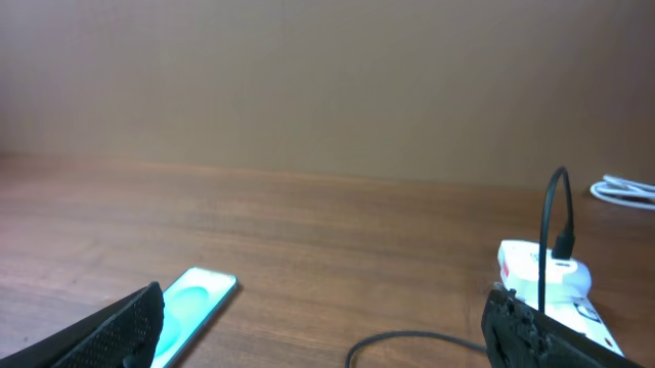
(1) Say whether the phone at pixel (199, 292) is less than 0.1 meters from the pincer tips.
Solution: nope
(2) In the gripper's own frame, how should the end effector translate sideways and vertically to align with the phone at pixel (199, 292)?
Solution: 0.136 meters left; 0.184 meters down
